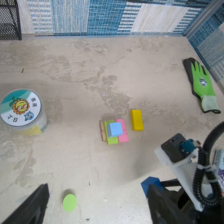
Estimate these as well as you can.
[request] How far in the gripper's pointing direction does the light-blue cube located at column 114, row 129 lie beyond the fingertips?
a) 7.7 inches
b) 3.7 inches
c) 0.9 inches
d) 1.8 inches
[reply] a) 7.7 inches
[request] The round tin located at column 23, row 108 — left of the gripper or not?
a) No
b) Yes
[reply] b) Yes
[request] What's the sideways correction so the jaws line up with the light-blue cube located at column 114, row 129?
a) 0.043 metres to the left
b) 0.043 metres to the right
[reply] b) 0.043 metres to the right
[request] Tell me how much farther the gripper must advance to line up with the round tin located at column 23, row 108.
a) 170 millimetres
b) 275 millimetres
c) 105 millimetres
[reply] a) 170 millimetres
